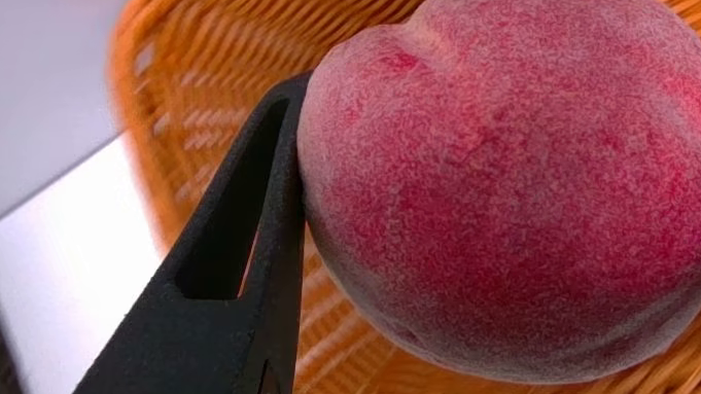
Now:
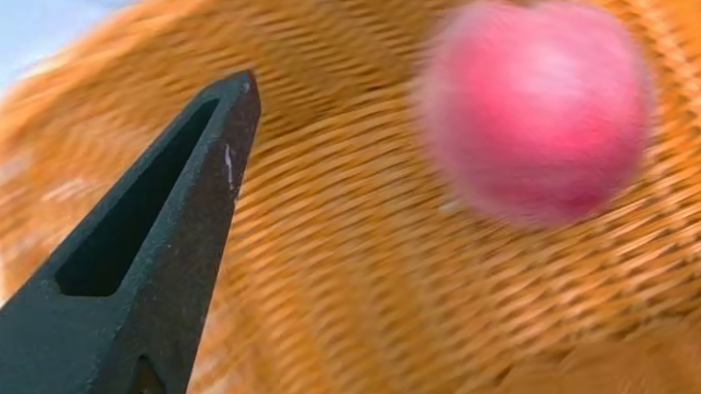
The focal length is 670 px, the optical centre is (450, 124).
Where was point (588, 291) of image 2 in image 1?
hidden
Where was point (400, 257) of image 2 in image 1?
hidden
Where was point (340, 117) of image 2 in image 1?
hidden
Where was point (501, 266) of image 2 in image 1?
hidden
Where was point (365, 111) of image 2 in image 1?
hidden
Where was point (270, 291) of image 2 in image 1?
hidden
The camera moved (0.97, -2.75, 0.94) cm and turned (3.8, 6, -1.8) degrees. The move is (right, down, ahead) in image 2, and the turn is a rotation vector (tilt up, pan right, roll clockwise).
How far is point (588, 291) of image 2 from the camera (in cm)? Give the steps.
In image 1: hidden, so can't triangulate
Depth: about 24.1 cm
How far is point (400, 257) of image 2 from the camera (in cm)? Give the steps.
In image 1: hidden, so can't triangulate
Depth: about 26.4 cm
